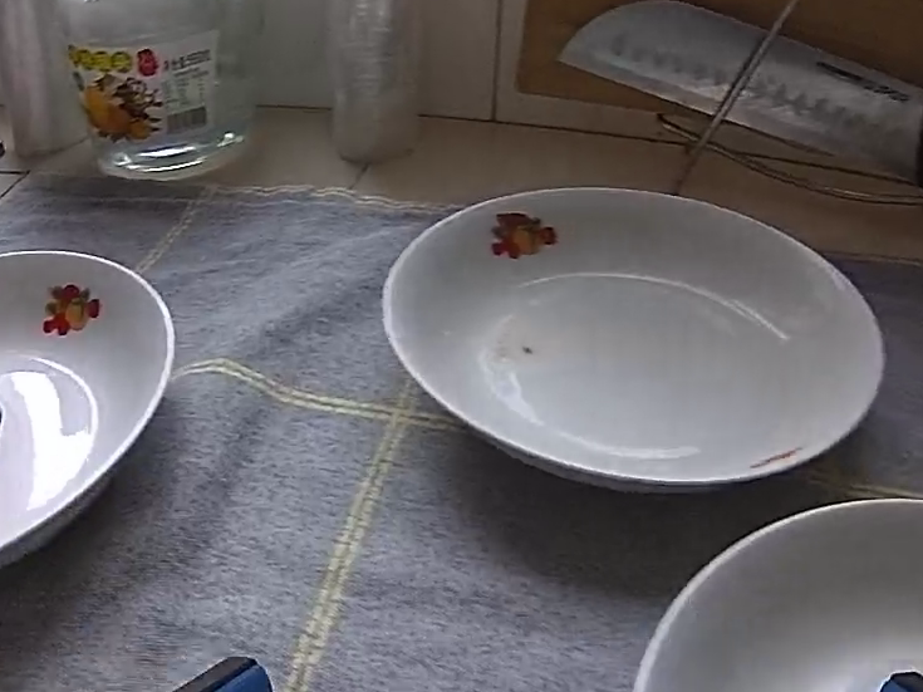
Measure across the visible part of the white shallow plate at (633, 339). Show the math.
Physical size ≈ 17.8 cm
Edge pixels: (384, 320), (882, 359)
Apparent size = sqrt((882 - 384)^2 + (359 - 320)^2) = 500 px
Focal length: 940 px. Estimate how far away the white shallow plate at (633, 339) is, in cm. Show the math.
Depth = focal length * physical size / apparent size = 940 * 17.8 / 500 = 33.5 cm
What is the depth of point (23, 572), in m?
0.26
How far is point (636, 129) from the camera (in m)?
0.53
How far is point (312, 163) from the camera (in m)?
0.48
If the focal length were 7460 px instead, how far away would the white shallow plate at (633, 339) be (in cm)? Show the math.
Depth = focal length * physical size / apparent size = 7460 * 17.8 / 500 = 265.6 cm
